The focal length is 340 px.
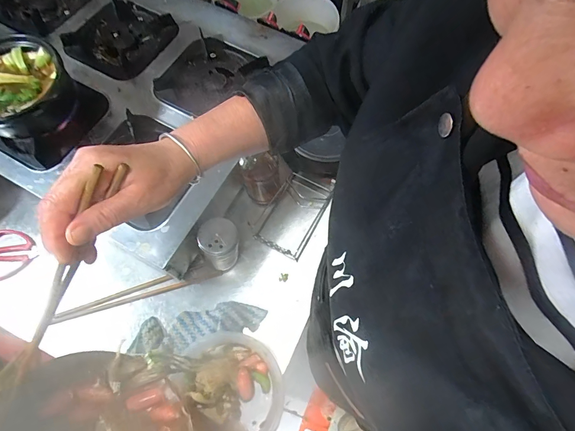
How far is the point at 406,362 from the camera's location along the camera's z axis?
21.5cm

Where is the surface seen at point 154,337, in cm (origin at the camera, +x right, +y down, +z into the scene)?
(-22.2, 20.3, 57.2)

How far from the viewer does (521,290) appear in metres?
0.176

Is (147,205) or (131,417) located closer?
(147,205)

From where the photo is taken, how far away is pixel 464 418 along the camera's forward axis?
7.21 inches

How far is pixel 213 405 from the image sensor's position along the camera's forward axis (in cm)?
50.4

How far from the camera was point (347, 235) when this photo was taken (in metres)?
0.283

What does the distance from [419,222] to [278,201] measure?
18.93 inches

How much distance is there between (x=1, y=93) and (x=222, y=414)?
1.985 ft

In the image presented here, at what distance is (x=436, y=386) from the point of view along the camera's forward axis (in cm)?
19.7

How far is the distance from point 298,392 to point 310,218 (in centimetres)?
84.0

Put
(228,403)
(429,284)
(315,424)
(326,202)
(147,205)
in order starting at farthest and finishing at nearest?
1. (315,424)
2. (326,202)
3. (228,403)
4. (147,205)
5. (429,284)

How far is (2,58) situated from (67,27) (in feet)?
0.541

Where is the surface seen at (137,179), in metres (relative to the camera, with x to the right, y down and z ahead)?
(-0.119, -0.029, 0.273)

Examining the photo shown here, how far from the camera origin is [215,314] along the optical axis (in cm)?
56.8

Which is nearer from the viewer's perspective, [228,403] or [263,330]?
[228,403]

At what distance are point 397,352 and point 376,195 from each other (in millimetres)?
111

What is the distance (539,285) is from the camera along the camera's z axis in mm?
171

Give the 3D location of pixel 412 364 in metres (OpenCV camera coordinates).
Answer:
(0.077, 0.092, 0.210)

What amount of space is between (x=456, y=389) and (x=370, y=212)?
127mm

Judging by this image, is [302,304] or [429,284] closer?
[429,284]

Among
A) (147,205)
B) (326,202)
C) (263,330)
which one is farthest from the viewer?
(326,202)

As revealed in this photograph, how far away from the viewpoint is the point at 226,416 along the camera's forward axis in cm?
50.0
